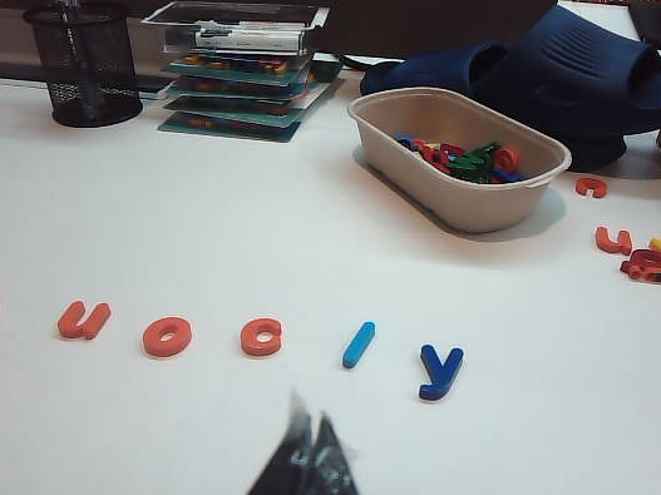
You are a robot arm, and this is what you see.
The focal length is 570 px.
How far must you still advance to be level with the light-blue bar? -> About 16.1 centimetres.
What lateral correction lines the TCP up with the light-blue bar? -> 0.2 centimetres to the right.
